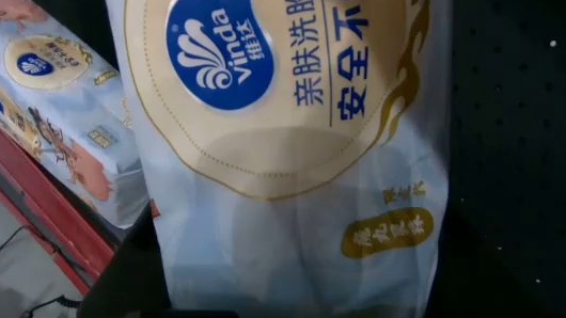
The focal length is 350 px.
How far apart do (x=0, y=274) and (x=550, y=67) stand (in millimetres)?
1342

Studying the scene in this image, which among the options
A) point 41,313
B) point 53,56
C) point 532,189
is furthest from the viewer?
point 41,313

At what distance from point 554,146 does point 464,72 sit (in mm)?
97

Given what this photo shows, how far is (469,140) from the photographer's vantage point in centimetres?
34.9

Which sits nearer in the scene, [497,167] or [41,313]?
[497,167]

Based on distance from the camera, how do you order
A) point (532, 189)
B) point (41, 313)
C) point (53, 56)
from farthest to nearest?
point (41, 313)
point (532, 189)
point (53, 56)

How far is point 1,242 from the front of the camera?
1.021m

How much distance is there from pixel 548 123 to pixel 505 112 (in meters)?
0.032

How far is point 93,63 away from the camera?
27.0cm

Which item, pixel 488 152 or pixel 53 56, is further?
pixel 488 152

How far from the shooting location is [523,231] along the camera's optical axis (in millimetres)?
365

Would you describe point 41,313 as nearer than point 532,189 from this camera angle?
No

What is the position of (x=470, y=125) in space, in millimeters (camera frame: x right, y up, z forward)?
(178, 32, 342)

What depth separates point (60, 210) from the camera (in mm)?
317

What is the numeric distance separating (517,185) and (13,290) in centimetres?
126.4

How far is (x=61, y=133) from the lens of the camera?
23.6cm

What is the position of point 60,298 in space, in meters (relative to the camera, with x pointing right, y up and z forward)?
(-0.671, -0.420, 1.005)

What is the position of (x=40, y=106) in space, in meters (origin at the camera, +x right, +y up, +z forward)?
(-0.171, 0.037, 0.235)

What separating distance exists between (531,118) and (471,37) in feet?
0.282

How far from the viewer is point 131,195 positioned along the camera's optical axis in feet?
0.877

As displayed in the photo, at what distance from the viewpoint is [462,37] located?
30.3 cm

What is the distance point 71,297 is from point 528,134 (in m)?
1.185

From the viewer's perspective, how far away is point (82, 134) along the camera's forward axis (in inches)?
9.19
